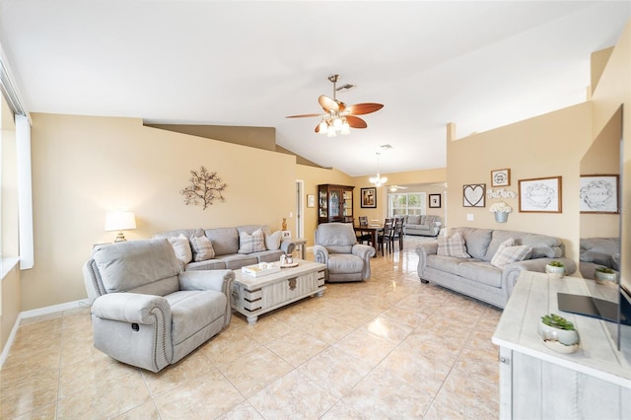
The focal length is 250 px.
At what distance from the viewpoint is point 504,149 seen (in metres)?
3.93

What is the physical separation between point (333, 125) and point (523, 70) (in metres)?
2.64

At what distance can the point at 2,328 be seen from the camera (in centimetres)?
220

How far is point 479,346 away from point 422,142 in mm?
4828

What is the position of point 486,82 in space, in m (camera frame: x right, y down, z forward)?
(2.42, -1.81, 3.53)

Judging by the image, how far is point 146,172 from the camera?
12.6 ft

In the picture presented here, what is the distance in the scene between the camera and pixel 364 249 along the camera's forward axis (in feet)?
13.8

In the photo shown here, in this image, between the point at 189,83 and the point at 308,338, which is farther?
the point at 189,83

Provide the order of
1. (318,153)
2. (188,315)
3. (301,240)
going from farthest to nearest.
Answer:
(318,153) → (301,240) → (188,315)

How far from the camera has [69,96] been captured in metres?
2.82

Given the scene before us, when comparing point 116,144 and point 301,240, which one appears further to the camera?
point 301,240

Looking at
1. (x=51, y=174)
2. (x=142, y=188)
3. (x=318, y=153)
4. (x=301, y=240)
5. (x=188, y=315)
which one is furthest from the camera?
(x=318, y=153)

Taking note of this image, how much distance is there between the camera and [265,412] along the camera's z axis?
1.57 meters

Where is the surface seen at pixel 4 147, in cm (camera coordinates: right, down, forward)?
(-352, -71, 282)

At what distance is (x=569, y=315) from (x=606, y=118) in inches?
91.8

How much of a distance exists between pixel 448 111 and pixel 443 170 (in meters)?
3.39

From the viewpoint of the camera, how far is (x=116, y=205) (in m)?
3.59

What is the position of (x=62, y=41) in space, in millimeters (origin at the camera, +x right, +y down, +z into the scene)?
(-2028, -1348, 2002)

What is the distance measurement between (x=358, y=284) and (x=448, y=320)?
1.52 m

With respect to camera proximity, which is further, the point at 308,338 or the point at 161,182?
the point at 161,182

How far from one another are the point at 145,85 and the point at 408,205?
35.7ft

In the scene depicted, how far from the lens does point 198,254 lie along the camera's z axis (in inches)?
152

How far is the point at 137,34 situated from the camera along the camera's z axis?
204cm
